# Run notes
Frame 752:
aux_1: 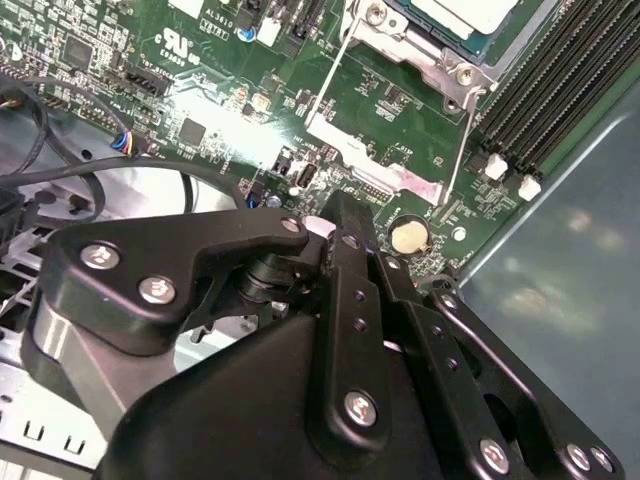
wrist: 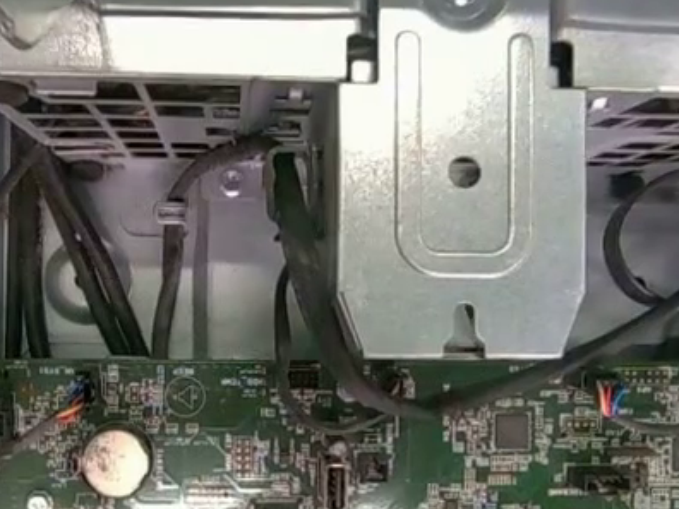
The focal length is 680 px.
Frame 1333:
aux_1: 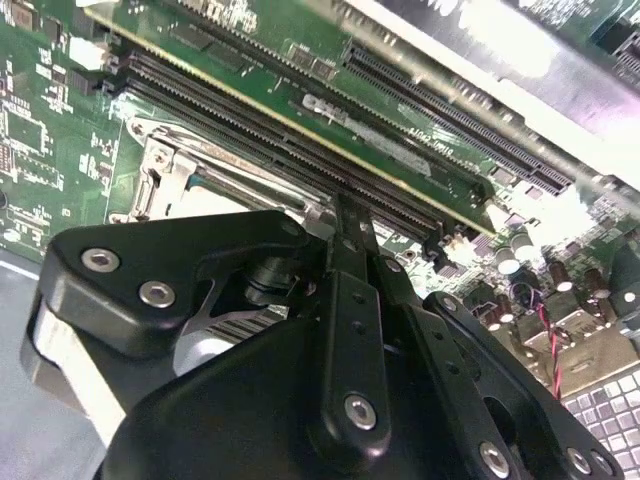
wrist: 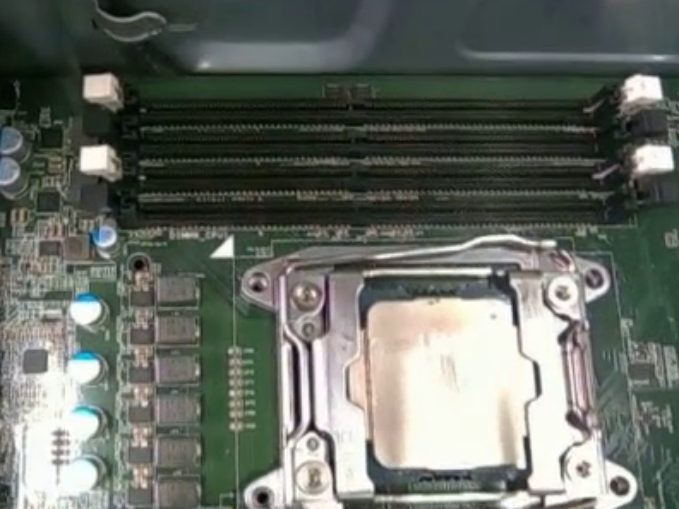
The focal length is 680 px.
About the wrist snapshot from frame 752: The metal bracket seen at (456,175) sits 136 mm from the camera.
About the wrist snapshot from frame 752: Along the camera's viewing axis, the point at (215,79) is 132 mm out.
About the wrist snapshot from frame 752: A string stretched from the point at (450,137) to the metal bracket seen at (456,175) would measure 7 mm.
